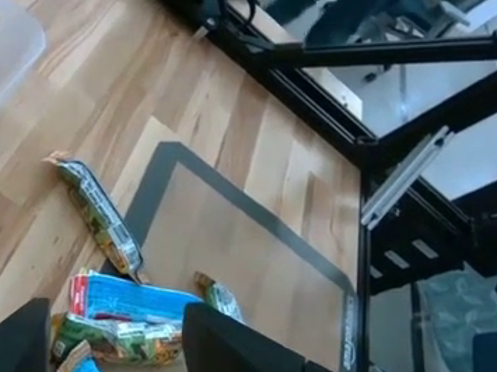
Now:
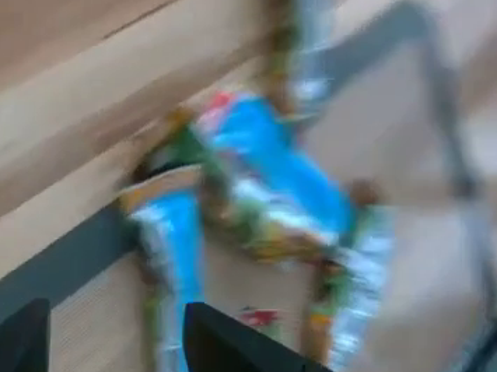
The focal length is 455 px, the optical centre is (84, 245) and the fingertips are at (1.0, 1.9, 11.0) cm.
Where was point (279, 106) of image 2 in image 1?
[115, 265]
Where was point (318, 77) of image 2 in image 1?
[128, 238]
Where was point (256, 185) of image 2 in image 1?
[128, 324]
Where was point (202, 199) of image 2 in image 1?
[98, 358]
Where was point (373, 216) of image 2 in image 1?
[216, 292]
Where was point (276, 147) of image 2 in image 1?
[127, 292]
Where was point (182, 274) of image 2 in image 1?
out of view
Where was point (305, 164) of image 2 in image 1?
[152, 289]
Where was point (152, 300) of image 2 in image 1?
out of view
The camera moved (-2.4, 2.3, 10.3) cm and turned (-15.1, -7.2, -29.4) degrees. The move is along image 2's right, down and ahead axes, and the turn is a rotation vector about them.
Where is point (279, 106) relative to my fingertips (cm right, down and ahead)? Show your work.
In image 1: (115, 265)
Lens distortion: small
With the camera's turn undone = (115, 265) rotated by (15.1, 7.2, 29.4) degrees = (189, 176)
Disparity in x = 189 - 279 = -90 px
Pixels from centre = 189 - 84 = 105 px
Depth = (focal length · move right - pixels from centre · move ahead) / disparity = (455 · (-2.4) - 105 · 10.3) / (-90) = (-1092 - 1081.5) / (-90) = -2173.5 / (-90) = 24.1 cm
Right of the camera = (x - centre x) · depth / focal length = (279 - 84) · 24.1 / 455 = 10.3 cm
Down from the camera = (y - centre y) · depth / focal length = (106 - 245) · 24.1 / 455 = -7.4 cm
Offset = (right, down, depth) - fingertips = (10.3, -7.4, 24.1) - (1.0, 1.9, 11.0) = (9.3, -9.3, 13.1) cm
If I closed now, would that point be between the fingertips? no
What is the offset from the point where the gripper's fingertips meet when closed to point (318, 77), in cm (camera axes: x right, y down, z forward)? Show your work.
In image 1: (128, 238)
Lens distortion: small
With the camera's turn undone = (128, 238) rotated by (15.1, 7.2, 29.4) degrees = (216, 158)
Disparity in x = 216 - 318 = -102 px
Pixels from centre = 216 - 84 = 132 px
Depth = (focal length · move right - pixels from centre · move ahead) / disparity = (455 · (-2.4) - 132 · 10.3) / (-102) = (-1092 - 1359.6) / (-102) = -2451.6 / (-102) = 24.0 cm
Right of the camera ≈ 12.5 cm
Down from the camera ≈ -9.0 cm
Offset = (right, down, depth) - fingertips = (12.5, -9.0, 24.0) - (1.0, 1.9, 11.0) = (11.5, -10.9, 13.0) cm
If I closed now, would that point be between the fingertips? no
